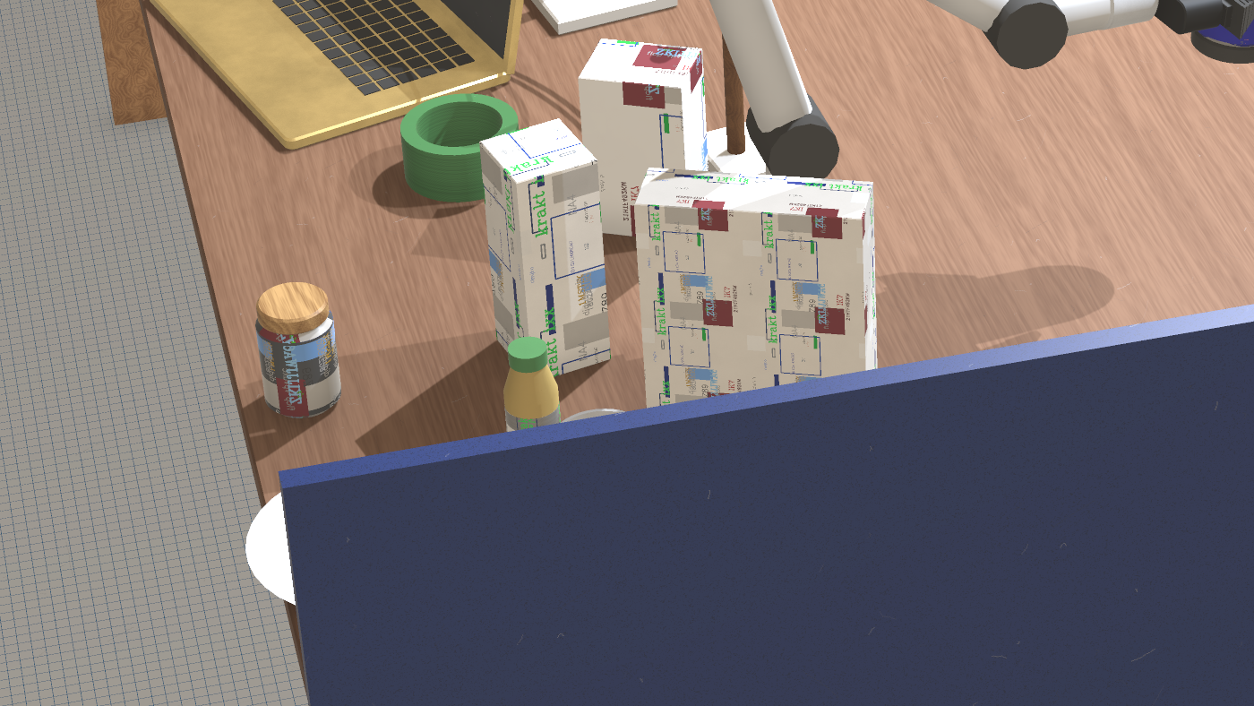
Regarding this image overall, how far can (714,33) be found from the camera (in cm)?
364.8

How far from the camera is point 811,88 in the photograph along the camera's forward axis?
3.56 meters

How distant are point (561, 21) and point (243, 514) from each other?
0.82 meters

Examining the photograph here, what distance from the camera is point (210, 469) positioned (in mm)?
4292

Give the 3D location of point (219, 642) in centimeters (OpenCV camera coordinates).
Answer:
(-41.7, 29.6, 404.2)

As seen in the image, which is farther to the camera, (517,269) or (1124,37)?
(1124,37)

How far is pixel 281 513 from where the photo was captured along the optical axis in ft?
9.99

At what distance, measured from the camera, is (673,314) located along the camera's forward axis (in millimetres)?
3065

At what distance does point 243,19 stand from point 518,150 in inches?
25.35

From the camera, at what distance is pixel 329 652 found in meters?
2.69

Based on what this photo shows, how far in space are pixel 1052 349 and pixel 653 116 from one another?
27.03 inches

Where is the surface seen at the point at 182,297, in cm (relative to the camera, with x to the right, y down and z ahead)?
(-51.5, -6.4, 457.5)

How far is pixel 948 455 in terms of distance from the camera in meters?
2.71

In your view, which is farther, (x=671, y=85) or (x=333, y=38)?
(x=333, y=38)

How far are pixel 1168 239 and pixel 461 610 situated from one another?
2.909 ft

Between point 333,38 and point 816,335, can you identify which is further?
point 333,38

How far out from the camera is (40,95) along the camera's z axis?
4974 millimetres

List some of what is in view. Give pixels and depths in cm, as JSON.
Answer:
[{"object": "jar", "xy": [297, 350], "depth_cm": 313.2}]
